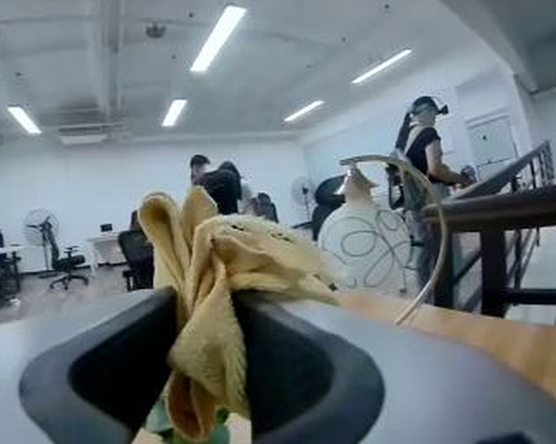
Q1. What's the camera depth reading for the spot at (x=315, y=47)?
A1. 408 centimeters

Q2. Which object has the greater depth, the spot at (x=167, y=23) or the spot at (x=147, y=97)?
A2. the spot at (x=147, y=97)

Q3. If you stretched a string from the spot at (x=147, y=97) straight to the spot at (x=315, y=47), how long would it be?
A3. 339 centimeters

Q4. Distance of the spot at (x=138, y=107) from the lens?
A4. 451 centimeters

